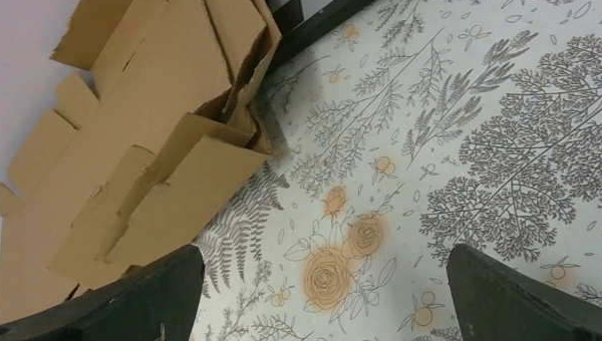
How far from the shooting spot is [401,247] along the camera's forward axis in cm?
26.9

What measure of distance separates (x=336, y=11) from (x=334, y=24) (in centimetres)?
1.6

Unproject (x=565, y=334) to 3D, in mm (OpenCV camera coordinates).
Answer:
(47, 29, 71)

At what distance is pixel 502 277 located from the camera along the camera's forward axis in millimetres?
103

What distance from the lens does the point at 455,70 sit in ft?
0.942

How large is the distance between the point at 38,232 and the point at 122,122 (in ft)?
0.748

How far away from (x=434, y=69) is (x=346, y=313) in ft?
0.577

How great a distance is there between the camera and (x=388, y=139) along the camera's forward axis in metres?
0.304

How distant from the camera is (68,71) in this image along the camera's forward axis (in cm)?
67.2

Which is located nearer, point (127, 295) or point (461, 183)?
point (127, 295)

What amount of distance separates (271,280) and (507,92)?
212mm

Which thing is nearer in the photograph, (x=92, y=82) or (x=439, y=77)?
(x=439, y=77)

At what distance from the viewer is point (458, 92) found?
280 mm

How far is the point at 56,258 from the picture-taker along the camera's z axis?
1.317 feet

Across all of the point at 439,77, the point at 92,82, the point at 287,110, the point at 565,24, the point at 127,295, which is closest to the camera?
the point at 127,295

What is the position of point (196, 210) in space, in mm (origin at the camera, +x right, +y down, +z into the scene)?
(-86, 33, 361)

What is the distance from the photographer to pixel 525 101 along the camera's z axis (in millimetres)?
249

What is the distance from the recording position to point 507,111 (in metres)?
0.254

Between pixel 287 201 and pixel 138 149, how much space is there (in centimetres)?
12.1

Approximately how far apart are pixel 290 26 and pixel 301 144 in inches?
4.22

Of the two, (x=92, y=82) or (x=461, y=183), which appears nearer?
(x=461, y=183)

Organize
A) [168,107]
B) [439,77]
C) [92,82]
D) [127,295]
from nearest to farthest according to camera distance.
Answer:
[127,295] → [439,77] → [168,107] → [92,82]

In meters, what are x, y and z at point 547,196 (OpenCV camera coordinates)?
(0.132, 0.014, 0.224)
